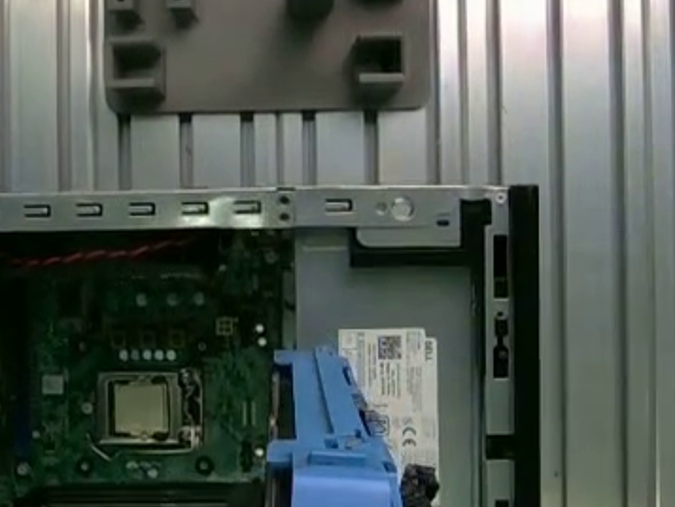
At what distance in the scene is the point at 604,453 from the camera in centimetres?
50.1

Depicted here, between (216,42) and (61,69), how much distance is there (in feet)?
0.337

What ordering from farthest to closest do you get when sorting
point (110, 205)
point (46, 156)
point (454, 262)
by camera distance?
point (46, 156)
point (454, 262)
point (110, 205)

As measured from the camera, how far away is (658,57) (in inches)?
19.30

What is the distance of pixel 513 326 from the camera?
32.1 cm

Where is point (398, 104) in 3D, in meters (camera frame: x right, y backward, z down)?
(0.038, -0.476, -0.095)

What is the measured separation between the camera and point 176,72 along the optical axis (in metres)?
0.463

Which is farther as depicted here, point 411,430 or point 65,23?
point 65,23

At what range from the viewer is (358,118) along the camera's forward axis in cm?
47.8

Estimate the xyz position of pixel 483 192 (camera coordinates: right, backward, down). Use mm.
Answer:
(61, -319, -26)

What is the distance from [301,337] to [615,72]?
0.296 m

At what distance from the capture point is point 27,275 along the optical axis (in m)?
0.454

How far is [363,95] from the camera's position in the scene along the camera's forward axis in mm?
473

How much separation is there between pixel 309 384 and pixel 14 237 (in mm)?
173

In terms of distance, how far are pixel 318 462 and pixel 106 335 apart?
0.342m

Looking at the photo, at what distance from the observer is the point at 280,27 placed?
0.467m

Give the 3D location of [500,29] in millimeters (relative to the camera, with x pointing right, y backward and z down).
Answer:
(104, -483, -145)

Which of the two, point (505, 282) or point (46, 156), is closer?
point (505, 282)

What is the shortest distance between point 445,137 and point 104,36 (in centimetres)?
22.6

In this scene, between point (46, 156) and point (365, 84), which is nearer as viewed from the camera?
point (365, 84)

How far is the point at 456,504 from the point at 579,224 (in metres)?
0.229

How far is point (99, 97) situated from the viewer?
18.44 inches

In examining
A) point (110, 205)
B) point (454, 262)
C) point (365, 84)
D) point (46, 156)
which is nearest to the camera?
point (110, 205)
